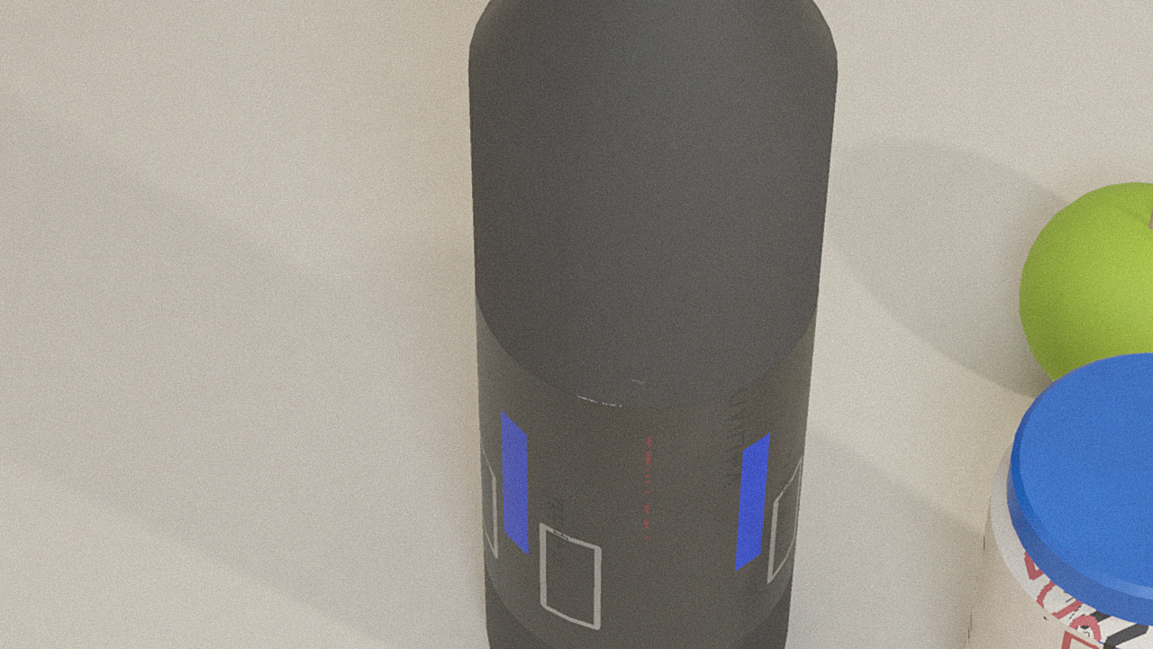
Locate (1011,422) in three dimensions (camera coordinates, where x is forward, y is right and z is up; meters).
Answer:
(1.017, 0.133, -0.030)

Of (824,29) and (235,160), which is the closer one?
(824,29)

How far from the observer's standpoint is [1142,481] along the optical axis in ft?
2.73

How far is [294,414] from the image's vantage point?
1.02 meters

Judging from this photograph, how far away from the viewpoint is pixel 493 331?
83.7 cm

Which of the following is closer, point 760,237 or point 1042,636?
point 760,237

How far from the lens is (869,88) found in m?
1.11

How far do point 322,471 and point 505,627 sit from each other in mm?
99

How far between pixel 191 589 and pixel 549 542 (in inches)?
5.72

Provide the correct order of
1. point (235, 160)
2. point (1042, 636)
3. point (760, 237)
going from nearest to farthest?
point (760, 237) < point (1042, 636) < point (235, 160)

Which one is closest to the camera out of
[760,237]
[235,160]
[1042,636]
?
[760,237]

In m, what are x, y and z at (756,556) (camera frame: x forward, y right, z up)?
(0.891, 0.048, -0.062)

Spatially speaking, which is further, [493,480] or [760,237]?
[493,480]

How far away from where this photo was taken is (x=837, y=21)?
1.13 m

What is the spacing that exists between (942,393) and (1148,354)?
0.17 m

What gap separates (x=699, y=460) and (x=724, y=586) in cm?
6.1

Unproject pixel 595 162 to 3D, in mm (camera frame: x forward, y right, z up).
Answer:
(762, 4, 37)

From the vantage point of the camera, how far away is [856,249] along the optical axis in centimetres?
106.1

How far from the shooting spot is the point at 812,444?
1011mm

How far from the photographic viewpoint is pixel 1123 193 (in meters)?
0.99

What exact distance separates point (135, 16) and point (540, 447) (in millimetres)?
339

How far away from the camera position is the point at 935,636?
96.6 cm

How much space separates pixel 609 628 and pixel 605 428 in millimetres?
87
